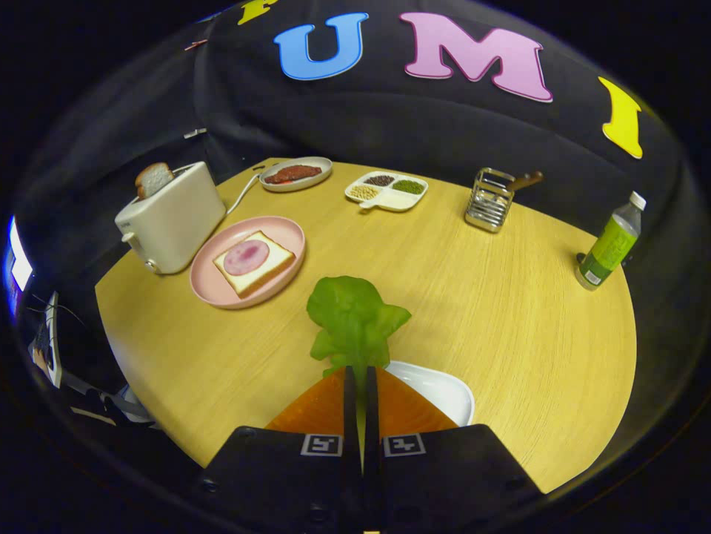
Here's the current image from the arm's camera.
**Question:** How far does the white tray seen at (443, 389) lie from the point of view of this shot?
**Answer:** About 0.207 meters from the camera.

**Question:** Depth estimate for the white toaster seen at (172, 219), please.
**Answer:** The depth is 0.329 meters.

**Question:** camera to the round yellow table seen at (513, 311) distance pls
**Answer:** I'd say 0.272 meters.

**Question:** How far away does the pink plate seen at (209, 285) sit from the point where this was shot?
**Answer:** Close to 0.334 meters.

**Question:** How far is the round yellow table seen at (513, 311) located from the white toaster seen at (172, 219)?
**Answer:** 0.560 meters or so.

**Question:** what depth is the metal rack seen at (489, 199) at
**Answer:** It's roughly 0.379 meters from the lens.

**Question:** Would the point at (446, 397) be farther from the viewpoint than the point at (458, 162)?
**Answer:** Nope.

